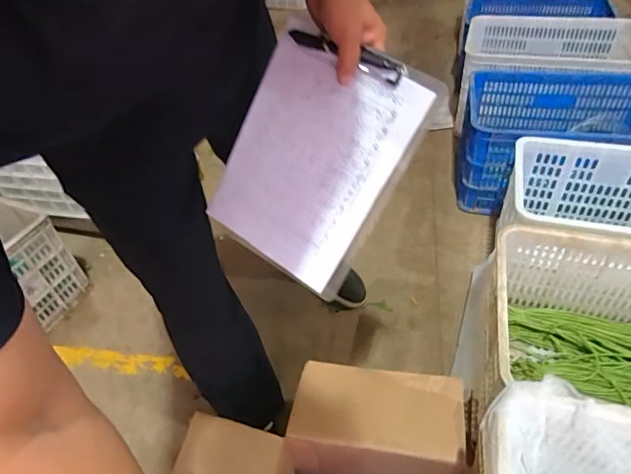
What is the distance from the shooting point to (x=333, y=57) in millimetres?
532

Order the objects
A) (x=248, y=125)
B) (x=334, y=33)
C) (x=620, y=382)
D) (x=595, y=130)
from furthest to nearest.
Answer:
(x=595, y=130), (x=620, y=382), (x=248, y=125), (x=334, y=33)

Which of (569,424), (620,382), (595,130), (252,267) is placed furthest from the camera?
(595,130)

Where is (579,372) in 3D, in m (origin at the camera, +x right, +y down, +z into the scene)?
(0.617, 0.316, 1.014)

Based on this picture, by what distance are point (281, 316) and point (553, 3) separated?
6.989 ft

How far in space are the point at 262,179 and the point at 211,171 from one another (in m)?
0.226

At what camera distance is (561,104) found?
1617 millimetres

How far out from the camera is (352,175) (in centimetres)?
56.0

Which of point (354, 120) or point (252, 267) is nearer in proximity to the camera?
point (354, 120)

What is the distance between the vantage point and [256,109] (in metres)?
0.586

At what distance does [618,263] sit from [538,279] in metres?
0.167

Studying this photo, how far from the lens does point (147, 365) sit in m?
1.206

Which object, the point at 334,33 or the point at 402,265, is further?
the point at 402,265

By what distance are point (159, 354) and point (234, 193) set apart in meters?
0.776

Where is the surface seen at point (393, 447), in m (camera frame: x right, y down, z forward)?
(0.122, 0.331, 0.682)

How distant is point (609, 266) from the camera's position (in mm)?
971

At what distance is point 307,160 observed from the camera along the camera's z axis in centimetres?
58.0

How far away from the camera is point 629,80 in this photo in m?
1.550

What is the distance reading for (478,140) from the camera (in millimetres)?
1358

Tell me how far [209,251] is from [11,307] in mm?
415

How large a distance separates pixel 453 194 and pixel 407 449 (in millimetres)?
1092

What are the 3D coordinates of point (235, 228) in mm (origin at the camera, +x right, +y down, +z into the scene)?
(-117, -12, 633)

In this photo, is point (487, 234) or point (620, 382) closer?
point (620, 382)
